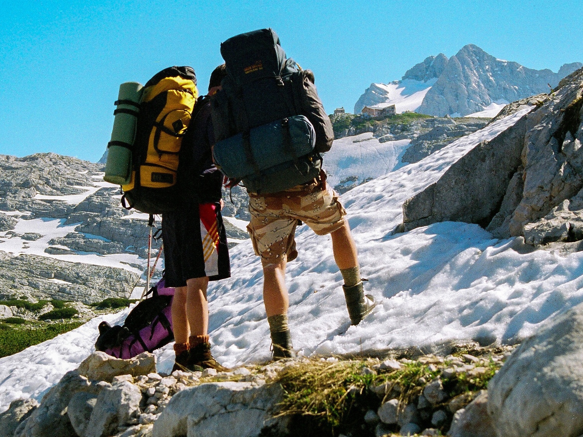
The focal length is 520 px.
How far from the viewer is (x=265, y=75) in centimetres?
411

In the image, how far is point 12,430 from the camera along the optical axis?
532 centimetres

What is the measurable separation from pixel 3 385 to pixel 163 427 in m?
6.23

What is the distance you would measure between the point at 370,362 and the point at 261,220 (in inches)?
64.1

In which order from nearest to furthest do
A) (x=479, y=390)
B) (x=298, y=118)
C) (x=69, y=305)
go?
(x=479, y=390)
(x=298, y=118)
(x=69, y=305)

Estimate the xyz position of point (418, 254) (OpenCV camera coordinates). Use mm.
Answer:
(1644, 464, 6659)

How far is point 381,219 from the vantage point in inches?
364

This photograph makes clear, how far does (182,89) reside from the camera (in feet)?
16.8

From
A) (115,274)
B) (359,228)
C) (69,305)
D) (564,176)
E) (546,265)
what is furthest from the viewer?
(115,274)

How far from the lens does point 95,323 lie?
11.7 meters

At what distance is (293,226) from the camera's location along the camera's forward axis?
4550 mm

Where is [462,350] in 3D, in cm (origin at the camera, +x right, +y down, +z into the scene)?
(137, 105, 410)

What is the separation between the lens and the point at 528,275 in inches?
191

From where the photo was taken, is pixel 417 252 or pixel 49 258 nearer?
pixel 417 252

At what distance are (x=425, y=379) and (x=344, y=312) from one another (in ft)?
10.4

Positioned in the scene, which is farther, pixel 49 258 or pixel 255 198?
pixel 49 258

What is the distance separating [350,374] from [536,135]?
4.95 metres

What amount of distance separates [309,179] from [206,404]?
1799 mm

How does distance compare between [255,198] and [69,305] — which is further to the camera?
[69,305]

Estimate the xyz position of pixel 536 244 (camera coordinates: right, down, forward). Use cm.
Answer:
(250, 27, 520)

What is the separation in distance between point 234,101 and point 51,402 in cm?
317

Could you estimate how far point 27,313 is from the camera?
140 ft

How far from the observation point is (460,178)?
7407 millimetres
